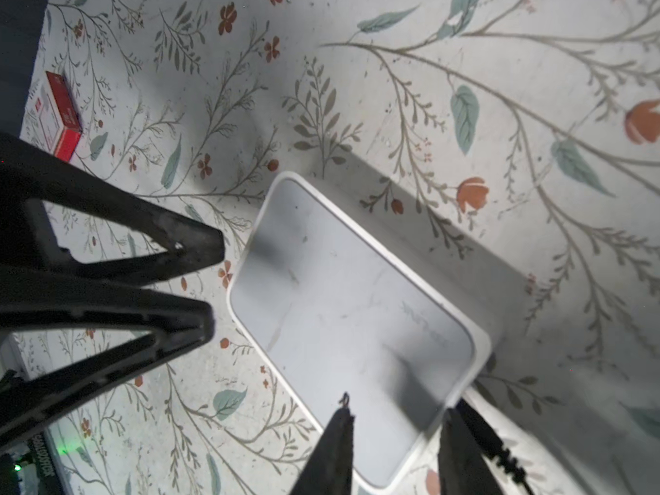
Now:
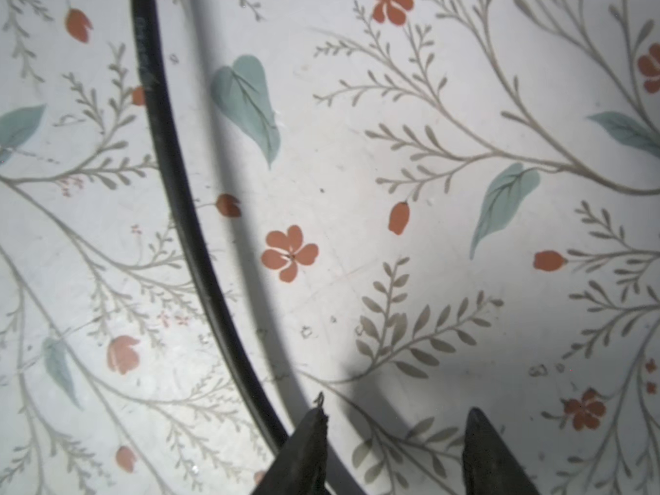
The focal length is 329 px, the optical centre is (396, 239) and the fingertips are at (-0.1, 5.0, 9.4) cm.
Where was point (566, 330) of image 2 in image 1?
out of view
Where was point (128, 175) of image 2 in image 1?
out of view
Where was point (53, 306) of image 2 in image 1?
[550, 112]
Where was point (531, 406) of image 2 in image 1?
out of view
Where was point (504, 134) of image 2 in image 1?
out of view
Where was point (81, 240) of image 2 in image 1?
[559, 40]
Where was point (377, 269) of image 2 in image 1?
out of view
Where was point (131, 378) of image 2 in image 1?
out of view
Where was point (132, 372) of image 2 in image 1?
out of view
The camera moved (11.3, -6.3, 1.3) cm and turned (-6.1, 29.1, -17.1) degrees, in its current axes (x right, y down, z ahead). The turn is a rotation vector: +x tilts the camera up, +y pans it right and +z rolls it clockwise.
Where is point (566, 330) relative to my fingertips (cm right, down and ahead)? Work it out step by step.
Match in image 1: out of view, so can't triangulate
Depth by eye ~ 10.7 cm
Right of the camera ~ 5.6 cm
Down from the camera ~ 2.8 cm
Offset = (right, down, depth) - fingertips = (5.6, 2.8, 10.7) - (-0.1, 5.0, 9.4) = (5.7, -2.2, 1.3) cm
Would closing now pinch that exact spot? no
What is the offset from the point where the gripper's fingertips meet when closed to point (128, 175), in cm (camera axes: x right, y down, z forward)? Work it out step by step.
Match in image 1: out of view, so can't triangulate
Depth by eye ~ 10.3 cm
Right of the camera = (x - centre x) * depth / focal length = (128 - 396) * 10.3 / 329 = -8.4 cm
Down from the camera = (y - centre y) * depth / focal length = (175 - 239) * 10.3 / 329 = -2.0 cm
Offset = (right, down, depth) - fingertips = (-8.4, -2.0, 10.3) - (-0.1, 5.0, 9.4) = (-8.3, -7.0, 0.9) cm
Would closing now pinch that exact spot? no
